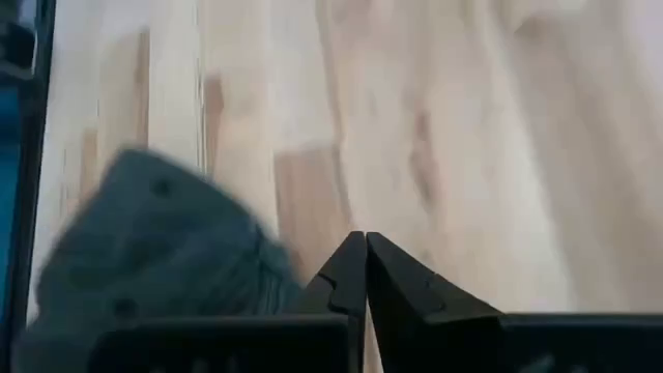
What's the camera's distance to the surface at (264, 173)? Answer in a sentence. Answer: Seen from the camera, the surface at (264, 173) lies at a depth of 19.7 cm.
What is the distance between the camera and the dark hat at pixel (156, 248)? Answer in a sentence. Answer: The depth of the dark hat at pixel (156, 248) is 17.2 cm.
What's the range from the camera to the surface at (352, 16)? Answer in a sentence. Answer: The surface at (352, 16) lies at roughly 20.3 cm from the camera.
closest to cam between the surface at (580, 223) and the surface at (269, 237)? Answer in a sentence. Answer: Between the surface at (580, 223) and the surface at (269, 237), the one more in the foreground is the surface at (580, 223).
From the camera's viewpoint, is the surface at (601, 214) closer in than the surface at (298, 117)? Answer: yes
